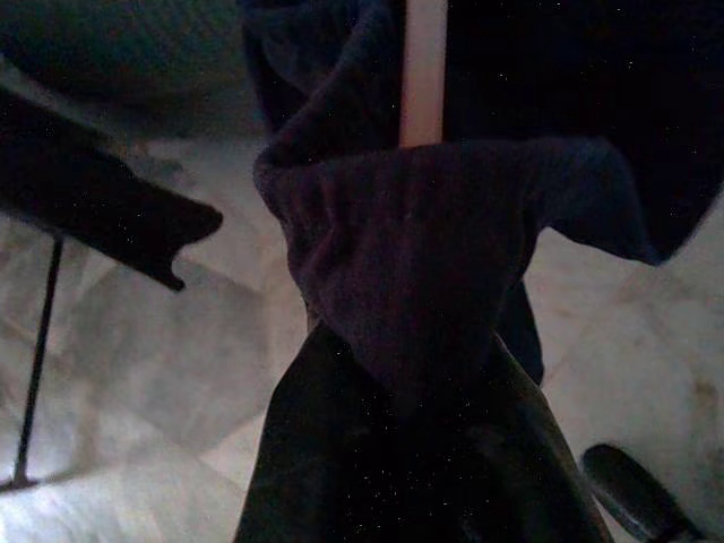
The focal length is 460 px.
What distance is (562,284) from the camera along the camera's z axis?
0.62m

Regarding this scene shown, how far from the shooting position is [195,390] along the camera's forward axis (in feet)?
2.50

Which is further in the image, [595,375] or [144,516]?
[144,516]

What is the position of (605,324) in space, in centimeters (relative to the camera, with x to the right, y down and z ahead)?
(31.3, 6.8, 59.6)

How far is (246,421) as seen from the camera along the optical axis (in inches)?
28.27

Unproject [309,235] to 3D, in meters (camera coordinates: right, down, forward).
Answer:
(-0.008, -0.005, 0.066)

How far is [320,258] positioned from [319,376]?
0.052 ft

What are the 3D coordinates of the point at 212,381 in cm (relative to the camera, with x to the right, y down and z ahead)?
(-25.7, 18.2, 75.5)

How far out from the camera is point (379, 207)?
59mm

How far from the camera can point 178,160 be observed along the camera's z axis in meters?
0.86

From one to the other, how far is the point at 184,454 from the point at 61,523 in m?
0.28

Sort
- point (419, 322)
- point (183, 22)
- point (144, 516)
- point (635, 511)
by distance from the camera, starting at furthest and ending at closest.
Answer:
1. point (144, 516)
2. point (635, 511)
3. point (183, 22)
4. point (419, 322)

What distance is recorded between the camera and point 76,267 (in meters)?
0.90

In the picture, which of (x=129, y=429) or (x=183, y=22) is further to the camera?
(x=129, y=429)

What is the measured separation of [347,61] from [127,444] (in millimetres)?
881

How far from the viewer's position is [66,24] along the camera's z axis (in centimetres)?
44.2

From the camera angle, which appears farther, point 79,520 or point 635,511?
point 79,520

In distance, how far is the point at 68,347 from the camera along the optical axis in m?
0.87

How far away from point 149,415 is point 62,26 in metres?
0.60

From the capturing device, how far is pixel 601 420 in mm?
579

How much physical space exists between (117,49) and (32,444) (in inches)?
30.34

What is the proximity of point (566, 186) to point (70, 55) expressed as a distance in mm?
573

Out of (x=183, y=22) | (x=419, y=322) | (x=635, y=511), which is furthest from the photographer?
(x=635, y=511)
